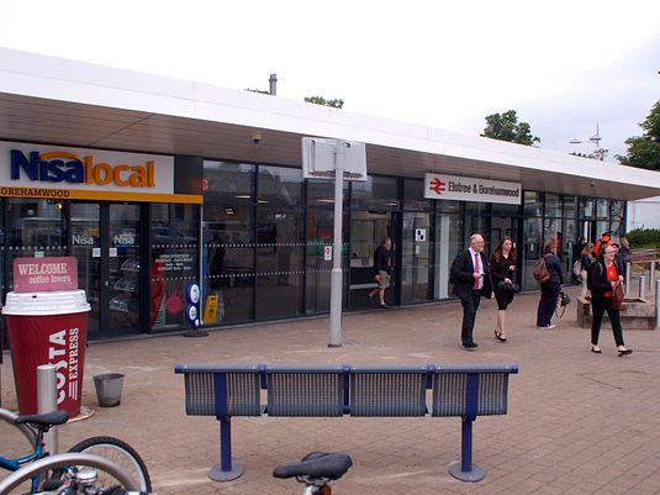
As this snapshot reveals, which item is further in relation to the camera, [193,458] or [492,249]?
[492,249]

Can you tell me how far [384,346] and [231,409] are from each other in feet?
18.5

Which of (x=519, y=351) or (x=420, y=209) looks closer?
(x=519, y=351)

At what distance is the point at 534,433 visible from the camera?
6.15m

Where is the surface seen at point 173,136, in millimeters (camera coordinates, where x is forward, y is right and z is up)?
(10058, -2276, 1615)

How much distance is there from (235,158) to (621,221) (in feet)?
60.9

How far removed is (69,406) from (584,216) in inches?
794

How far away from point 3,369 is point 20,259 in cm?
303

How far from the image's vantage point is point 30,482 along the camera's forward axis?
3.61m

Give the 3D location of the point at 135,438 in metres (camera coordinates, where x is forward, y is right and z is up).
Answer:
(5.94, -1.68, -1.65)

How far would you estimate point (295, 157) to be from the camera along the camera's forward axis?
41.6ft

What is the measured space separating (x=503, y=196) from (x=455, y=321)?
5.06 meters

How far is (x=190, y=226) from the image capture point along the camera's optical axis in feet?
39.6

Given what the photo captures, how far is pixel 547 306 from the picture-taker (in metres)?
12.6

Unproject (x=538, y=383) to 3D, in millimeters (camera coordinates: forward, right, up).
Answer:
(8163, 2516, -1637)

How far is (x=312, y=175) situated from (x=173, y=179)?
2922 millimetres

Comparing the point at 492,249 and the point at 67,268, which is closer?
the point at 67,268

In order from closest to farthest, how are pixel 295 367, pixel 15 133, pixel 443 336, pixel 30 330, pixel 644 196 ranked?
pixel 295 367, pixel 30 330, pixel 15 133, pixel 443 336, pixel 644 196

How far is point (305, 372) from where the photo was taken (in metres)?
5.05

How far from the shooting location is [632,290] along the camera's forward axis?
20.7 meters

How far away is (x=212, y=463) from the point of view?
211 inches

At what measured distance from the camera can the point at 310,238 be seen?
546 inches

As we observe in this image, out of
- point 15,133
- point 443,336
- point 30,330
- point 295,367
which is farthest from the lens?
point 443,336
